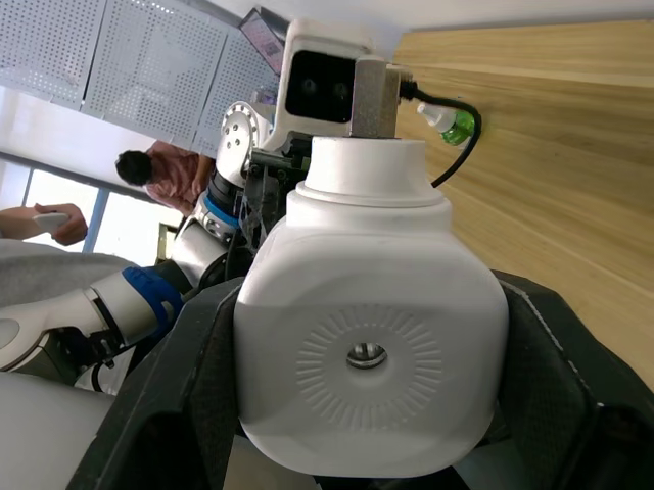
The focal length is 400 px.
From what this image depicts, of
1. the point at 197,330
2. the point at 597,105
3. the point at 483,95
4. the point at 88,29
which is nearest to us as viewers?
the point at 197,330

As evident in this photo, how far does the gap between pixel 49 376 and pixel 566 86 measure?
19.29 inches

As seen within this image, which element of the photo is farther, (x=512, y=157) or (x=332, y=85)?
(x=512, y=157)

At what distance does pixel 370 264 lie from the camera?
2.93 inches

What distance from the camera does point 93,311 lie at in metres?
0.310

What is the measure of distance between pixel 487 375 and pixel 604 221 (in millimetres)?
288

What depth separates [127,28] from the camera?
1235mm

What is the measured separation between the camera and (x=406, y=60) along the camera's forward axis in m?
0.642

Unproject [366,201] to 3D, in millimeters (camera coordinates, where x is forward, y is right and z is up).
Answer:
(79, 8, 9)

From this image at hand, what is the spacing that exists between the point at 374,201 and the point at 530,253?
0.319m

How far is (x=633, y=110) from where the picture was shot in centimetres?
30.5

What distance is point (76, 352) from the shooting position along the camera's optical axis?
0.993ft

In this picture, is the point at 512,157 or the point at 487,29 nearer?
the point at 512,157

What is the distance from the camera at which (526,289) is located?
3.20 inches

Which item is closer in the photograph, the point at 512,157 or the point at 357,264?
the point at 357,264

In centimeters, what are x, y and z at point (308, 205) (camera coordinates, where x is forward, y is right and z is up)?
(8.3, -0.4, 0.9)

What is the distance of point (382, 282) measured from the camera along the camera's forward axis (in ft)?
0.246

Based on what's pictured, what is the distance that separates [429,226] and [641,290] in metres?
0.273

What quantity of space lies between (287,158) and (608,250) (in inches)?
9.78

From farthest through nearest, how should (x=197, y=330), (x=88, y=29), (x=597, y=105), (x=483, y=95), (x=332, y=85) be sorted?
(x=88, y=29), (x=483, y=95), (x=597, y=105), (x=332, y=85), (x=197, y=330)

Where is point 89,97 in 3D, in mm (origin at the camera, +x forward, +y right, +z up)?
(1294, -781, 494)

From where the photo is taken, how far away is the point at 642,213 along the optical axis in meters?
0.281

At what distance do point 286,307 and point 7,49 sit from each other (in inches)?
61.90
